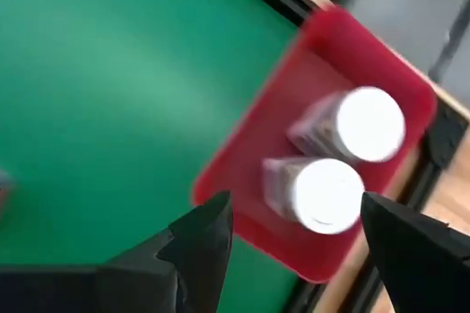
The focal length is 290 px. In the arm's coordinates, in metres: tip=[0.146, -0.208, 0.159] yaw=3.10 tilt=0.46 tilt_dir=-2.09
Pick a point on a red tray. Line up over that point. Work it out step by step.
Red tray: pixel (249, 169)
Where the gripper would land: (243, 182)
Gap right in the image ≈ 0.006 m
Gap up in the image ≈ 0.012 m
Image right, in the arm's axes = (cos(yaw), sin(yaw)) = (cos(3.10), sin(3.10)) = (-0.999, 0.042)
Image up, in the arm's axes = (-sin(yaw), cos(yaw)) = (-0.042, -0.999)
Move = gap right × image right + gap up × image up = 0.006 × (-0.999, 0.042) + 0.012 × (-0.042, -0.999) = (-0.006, -0.012) m
Target = tip + move = (0.146, -0.208) + (-0.006, -0.012) = (0.140, -0.220) m
Distance to move = √((-0.006)² + (-0.012)²) = 0.013 m
Lined up to begin with (within 0.02 m)? 0.013 < 0.02, so yes
